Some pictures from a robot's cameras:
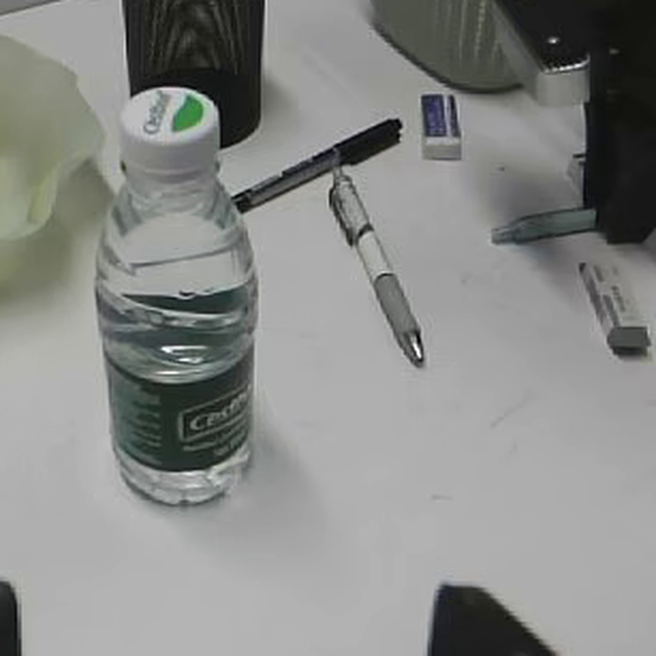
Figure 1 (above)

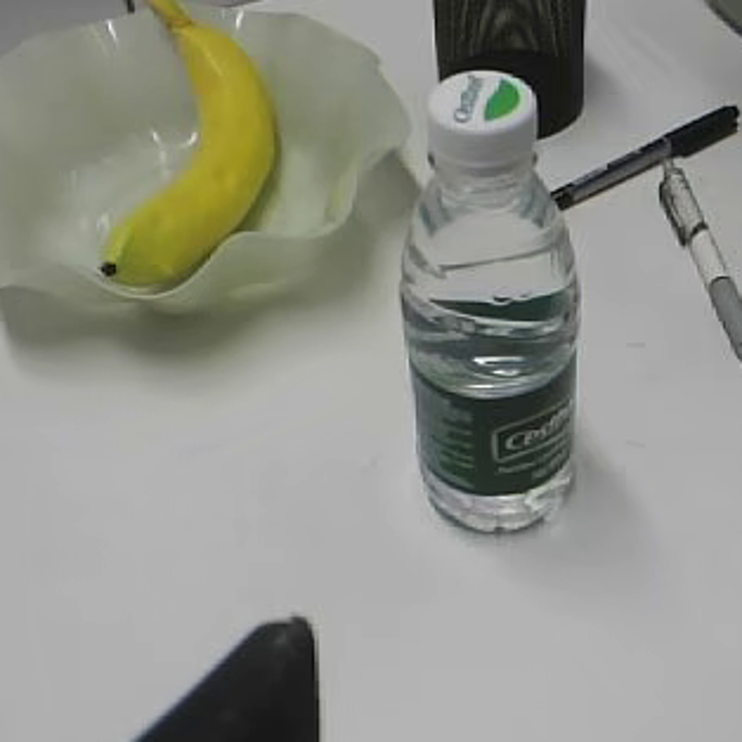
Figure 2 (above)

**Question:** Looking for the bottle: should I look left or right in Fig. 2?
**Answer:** right

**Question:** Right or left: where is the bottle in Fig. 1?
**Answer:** left

